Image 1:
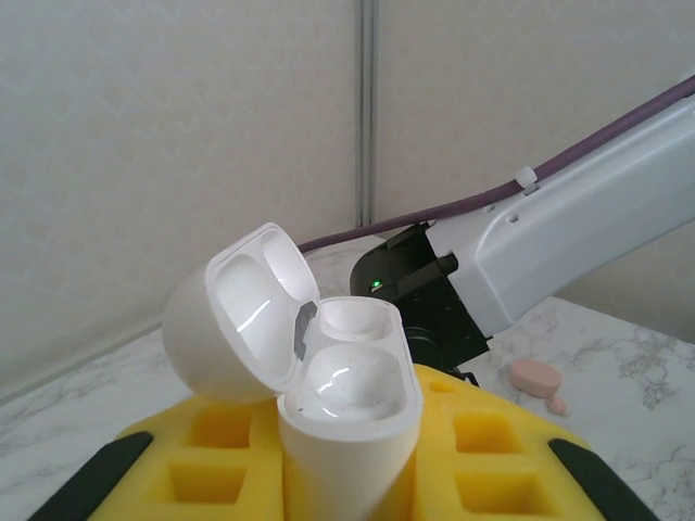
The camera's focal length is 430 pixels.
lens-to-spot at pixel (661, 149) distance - 19 centimeters
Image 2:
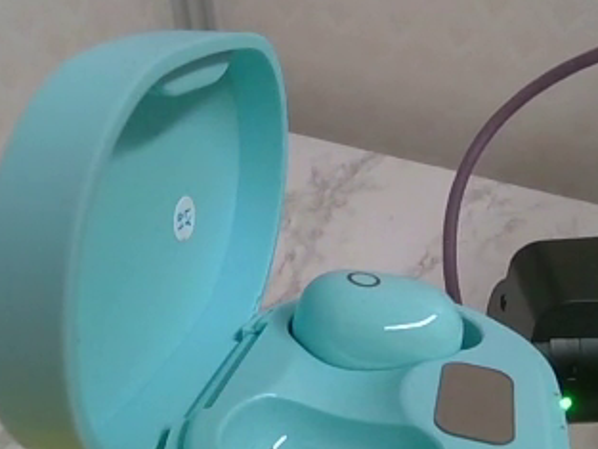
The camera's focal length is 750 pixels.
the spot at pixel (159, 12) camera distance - 86 centimeters
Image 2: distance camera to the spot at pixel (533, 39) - 72 centimeters
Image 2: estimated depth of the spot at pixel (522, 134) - 78 centimeters
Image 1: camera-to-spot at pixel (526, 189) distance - 22 centimeters
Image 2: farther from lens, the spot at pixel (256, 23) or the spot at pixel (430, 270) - the spot at pixel (256, 23)
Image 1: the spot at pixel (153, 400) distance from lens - 53 centimeters
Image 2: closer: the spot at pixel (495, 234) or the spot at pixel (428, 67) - the spot at pixel (495, 234)
